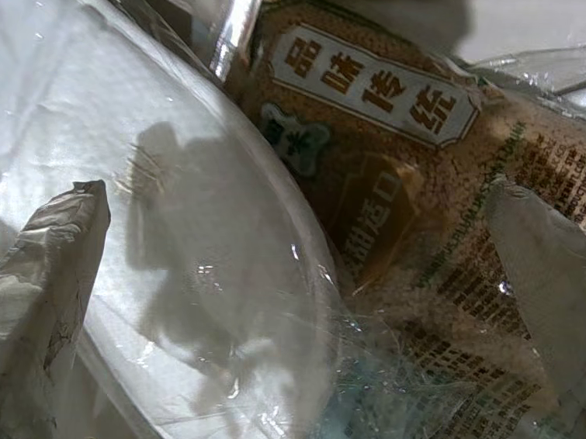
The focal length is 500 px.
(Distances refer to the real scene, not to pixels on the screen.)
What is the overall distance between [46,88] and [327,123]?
0.104 metres

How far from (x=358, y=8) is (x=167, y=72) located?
0.299ft

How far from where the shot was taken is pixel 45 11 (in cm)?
17.4

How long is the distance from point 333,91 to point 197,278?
9.0cm

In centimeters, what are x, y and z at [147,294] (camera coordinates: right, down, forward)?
(-5.0, 2.5, 16.7)

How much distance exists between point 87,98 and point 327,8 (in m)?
0.101

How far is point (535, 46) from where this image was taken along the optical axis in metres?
0.206

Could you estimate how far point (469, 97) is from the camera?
18.2 cm

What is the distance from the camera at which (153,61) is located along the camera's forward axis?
0.534 feet

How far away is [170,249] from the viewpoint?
0.532 feet

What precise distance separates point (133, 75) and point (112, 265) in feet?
0.213

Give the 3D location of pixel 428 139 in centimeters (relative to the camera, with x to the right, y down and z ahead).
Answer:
(4.8, -2.9, 18.3)

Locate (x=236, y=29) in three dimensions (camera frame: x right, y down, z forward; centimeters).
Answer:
(-2.6, -8.4, 22.1)

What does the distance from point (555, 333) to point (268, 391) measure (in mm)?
83

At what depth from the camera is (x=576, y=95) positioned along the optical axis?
7.89 inches

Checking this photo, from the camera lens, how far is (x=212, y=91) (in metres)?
0.158

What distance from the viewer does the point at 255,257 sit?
0.484 ft

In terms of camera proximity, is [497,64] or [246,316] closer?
[246,316]

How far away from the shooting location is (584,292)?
0.297ft
